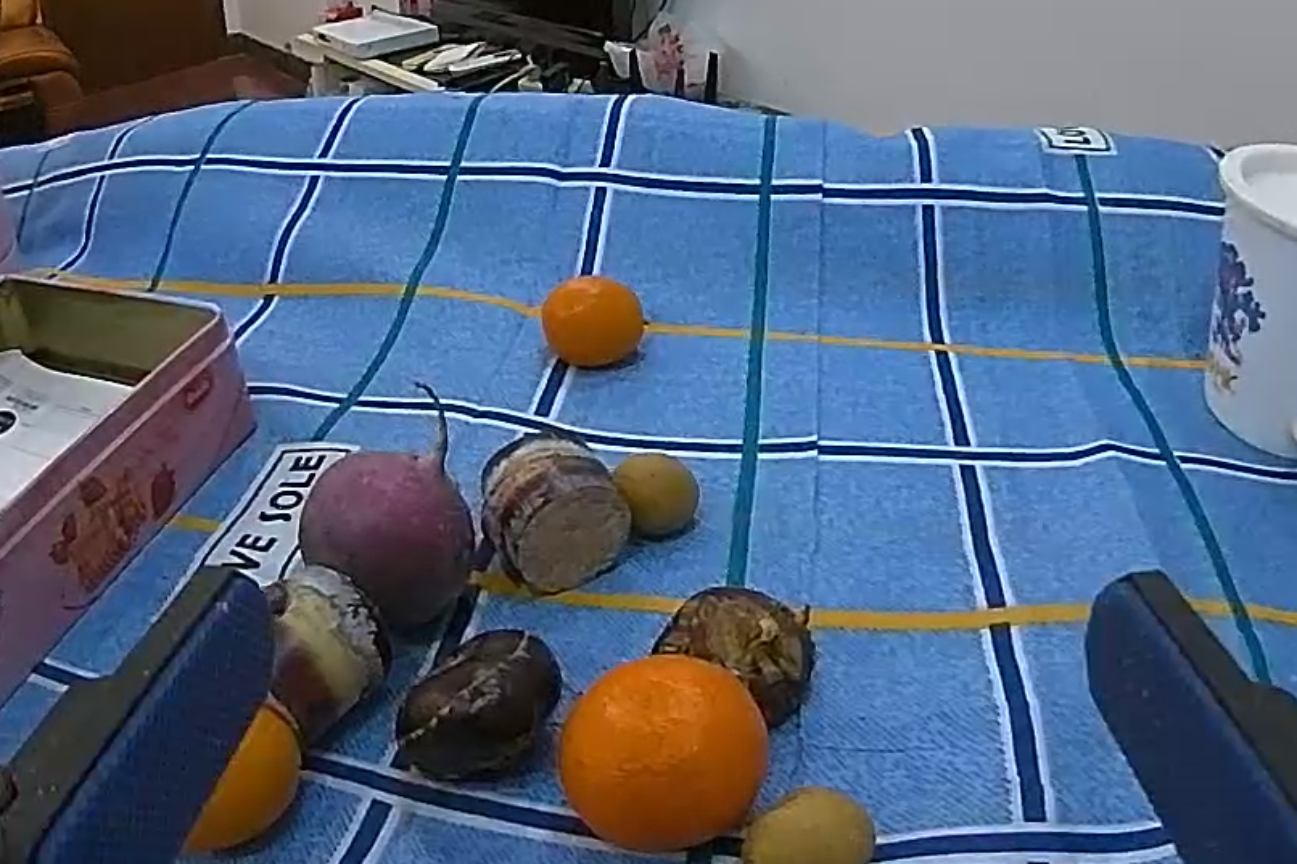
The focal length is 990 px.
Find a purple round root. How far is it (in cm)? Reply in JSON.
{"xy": [385, 538], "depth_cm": 24.7}
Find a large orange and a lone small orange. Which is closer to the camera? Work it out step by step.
Large orange: pixel (663, 750), depth ≈ 19.3 cm
Lone small orange: pixel (591, 320), depth ≈ 38.8 cm
Compare the depths: 19.3 < 38.8
Closer to the camera: large orange
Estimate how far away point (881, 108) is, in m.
1.625
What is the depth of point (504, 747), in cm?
20.5
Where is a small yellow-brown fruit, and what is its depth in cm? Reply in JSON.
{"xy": [808, 843], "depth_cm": 18.3}
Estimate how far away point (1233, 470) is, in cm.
31.3
